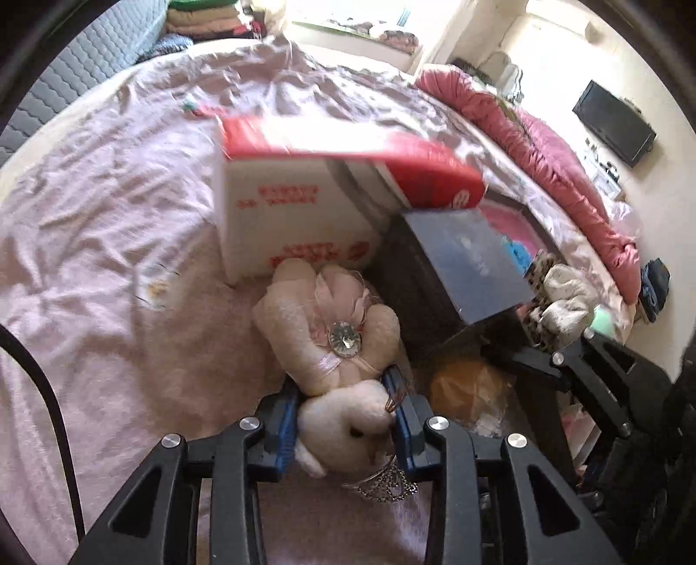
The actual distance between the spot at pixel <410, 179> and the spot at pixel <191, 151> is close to 8.5 in.
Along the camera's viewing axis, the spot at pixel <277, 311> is 3.9 in out.
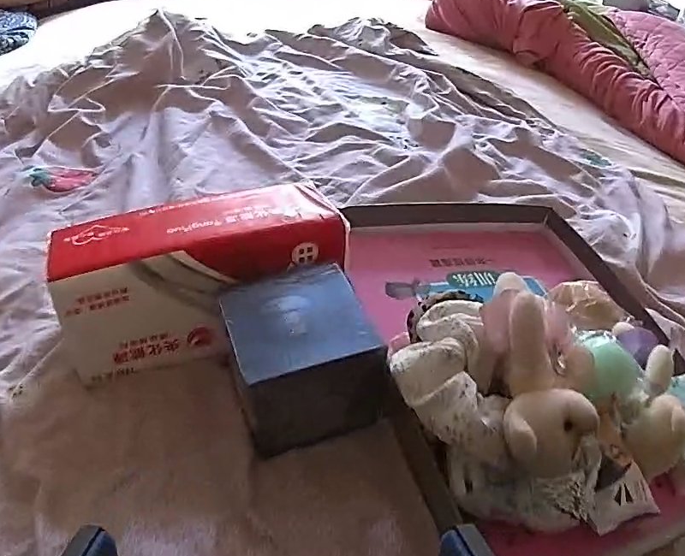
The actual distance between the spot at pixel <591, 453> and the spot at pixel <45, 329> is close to 14.1 in.
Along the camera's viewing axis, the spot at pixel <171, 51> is 27.8 in out.
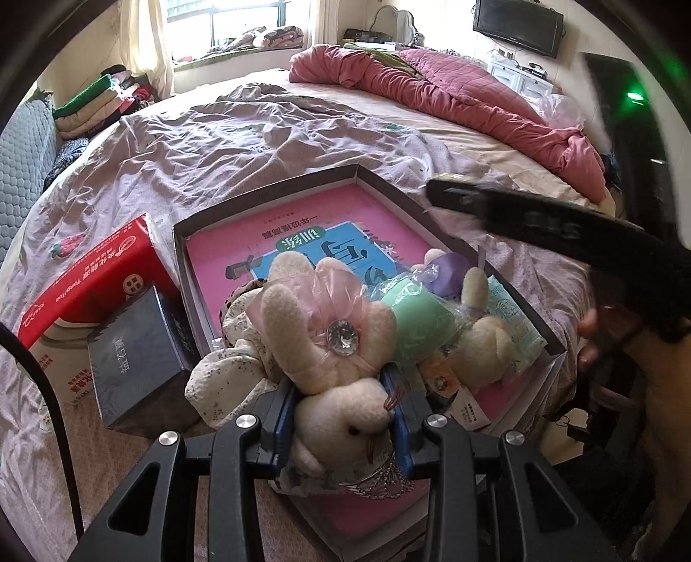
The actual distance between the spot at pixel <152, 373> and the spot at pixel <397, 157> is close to 17.0 in.
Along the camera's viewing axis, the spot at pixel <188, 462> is 2.4 in out.
